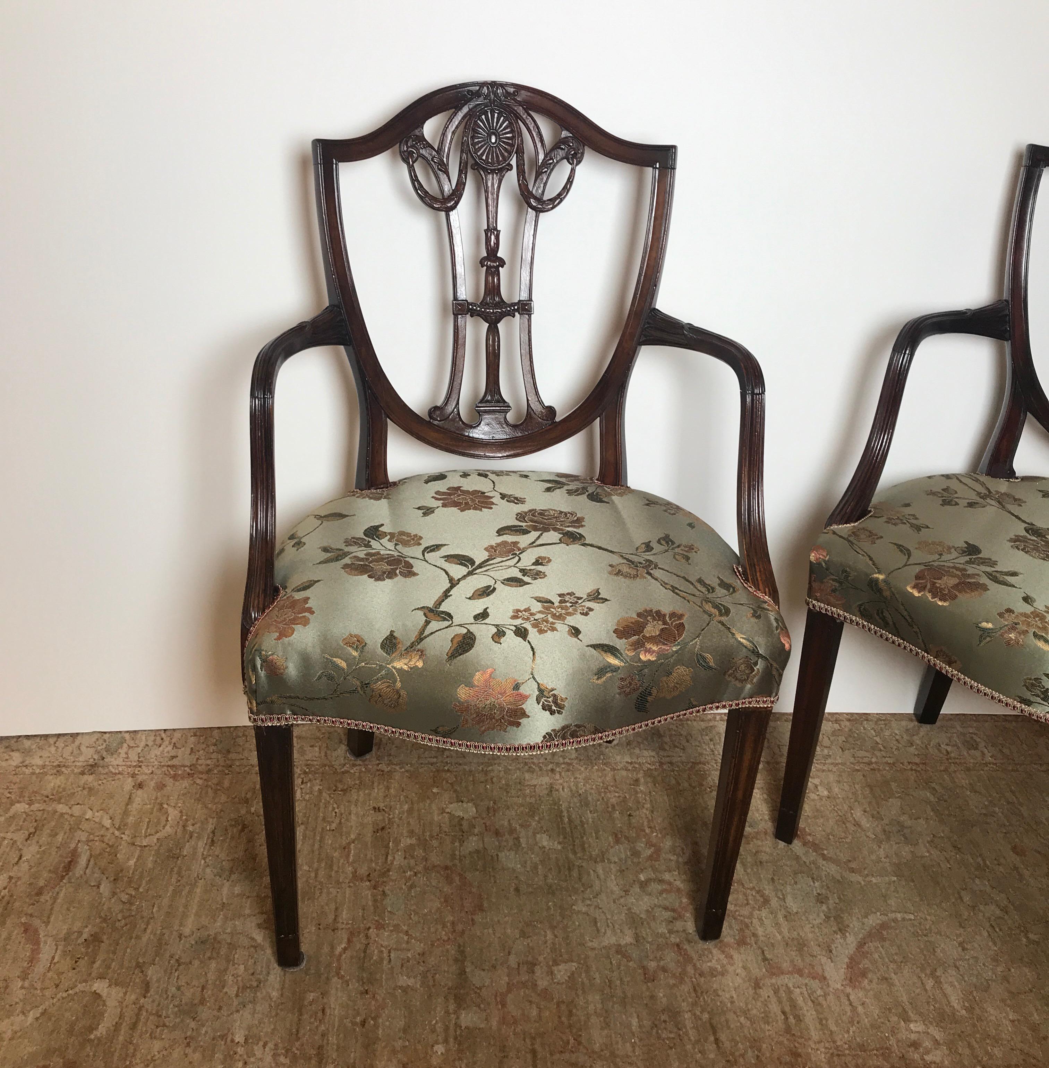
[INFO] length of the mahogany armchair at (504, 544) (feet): 3.1
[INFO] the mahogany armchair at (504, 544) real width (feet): 1.8
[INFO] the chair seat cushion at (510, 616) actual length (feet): 1.8
